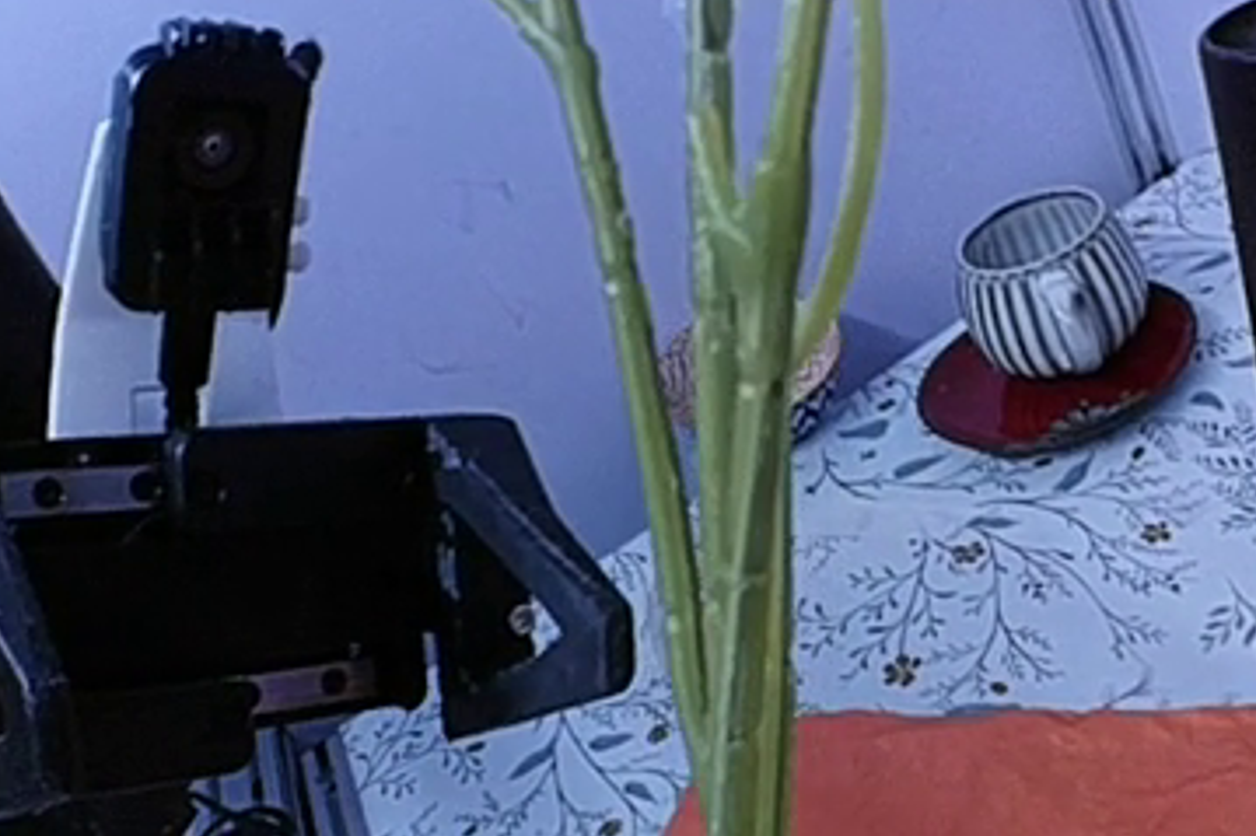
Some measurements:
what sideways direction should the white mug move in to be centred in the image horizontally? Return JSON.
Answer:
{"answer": "left"}
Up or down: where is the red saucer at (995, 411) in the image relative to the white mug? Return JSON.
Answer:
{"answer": "down"}
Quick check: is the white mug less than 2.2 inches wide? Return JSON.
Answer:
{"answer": false}
